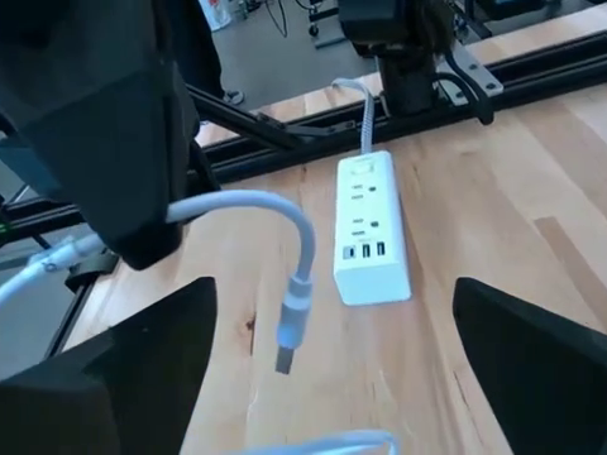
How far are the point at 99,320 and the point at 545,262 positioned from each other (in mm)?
368

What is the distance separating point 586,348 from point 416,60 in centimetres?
37.7

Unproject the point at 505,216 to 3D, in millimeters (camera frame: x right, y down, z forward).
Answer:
(156, -8, 316)

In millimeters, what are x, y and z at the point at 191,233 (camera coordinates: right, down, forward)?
(-117, 6, 426)

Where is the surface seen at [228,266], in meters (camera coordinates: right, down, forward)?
(-0.068, 0.035, 0.372)

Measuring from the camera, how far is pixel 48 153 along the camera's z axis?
0.243 ft

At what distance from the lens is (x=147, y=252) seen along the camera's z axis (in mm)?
74

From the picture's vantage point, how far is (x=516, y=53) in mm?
486

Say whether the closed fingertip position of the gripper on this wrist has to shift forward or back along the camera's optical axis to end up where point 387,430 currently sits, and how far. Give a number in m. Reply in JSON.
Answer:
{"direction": "forward", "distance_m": 0.120}

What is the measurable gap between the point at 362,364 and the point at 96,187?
226mm

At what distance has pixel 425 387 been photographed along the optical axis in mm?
240

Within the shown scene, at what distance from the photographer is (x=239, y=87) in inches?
99.32

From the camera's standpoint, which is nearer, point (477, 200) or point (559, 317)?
point (559, 317)

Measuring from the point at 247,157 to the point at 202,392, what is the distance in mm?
271

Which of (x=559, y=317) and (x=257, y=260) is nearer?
(x=559, y=317)

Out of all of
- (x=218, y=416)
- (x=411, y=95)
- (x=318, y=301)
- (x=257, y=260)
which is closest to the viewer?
(x=218, y=416)

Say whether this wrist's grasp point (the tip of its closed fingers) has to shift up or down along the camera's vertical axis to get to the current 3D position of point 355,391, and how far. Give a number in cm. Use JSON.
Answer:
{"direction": "down", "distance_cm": 8.3}

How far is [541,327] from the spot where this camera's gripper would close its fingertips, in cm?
4.8

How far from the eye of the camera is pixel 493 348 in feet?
0.292

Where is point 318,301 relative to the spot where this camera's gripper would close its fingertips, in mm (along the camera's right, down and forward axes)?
(1, 38, 202)

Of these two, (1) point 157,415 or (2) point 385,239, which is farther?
(2) point 385,239

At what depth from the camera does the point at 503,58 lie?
0.488m

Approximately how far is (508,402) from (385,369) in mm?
180

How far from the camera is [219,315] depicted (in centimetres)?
33.2

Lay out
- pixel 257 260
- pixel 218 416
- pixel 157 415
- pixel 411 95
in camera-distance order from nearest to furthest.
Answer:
pixel 157 415
pixel 218 416
pixel 257 260
pixel 411 95

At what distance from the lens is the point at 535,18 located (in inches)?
77.45

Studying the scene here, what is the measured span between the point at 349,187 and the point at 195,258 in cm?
16.6
